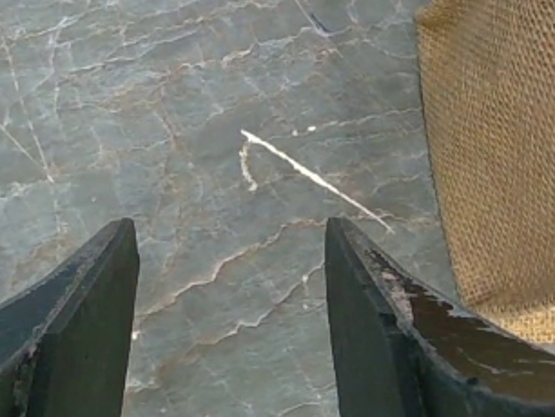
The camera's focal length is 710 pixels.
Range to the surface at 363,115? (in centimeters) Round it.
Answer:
28 cm.
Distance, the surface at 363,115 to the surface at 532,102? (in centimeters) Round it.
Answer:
8 cm.
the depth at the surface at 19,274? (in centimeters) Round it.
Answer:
24 cm.
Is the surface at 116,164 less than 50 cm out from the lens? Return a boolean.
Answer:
True
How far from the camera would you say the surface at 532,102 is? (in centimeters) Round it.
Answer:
22 cm.
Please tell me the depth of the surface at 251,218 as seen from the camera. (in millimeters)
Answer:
263 mm.
